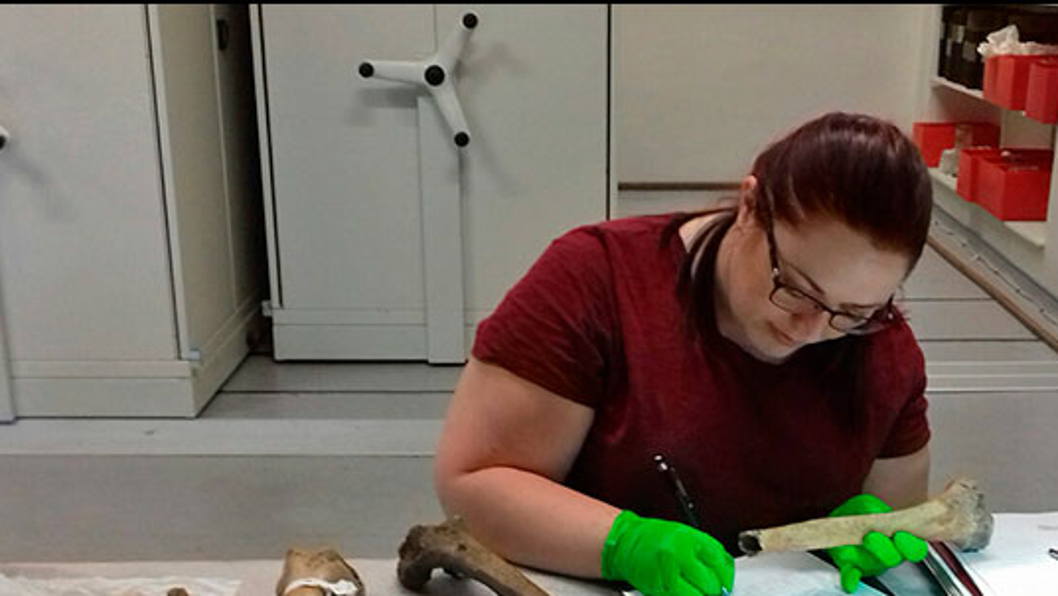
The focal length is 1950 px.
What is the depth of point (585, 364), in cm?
195.7
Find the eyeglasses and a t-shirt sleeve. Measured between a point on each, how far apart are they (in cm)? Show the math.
Eyeglasses: at (814, 304), depth: about 181.7 cm
T-shirt sleeve: at (557, 322), depth: about 194.5 cm
Gap in the image plane: about 24.2 cm
Depth gap = 194.5 - 181.7 = 12.8 cm
Distance = sqrt(gap in the image plane^2 + depth gap^2) = sqrt(24.2^2 + 12.8^2) = 27.4 cm
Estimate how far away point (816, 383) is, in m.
2.013
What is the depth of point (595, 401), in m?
1.987
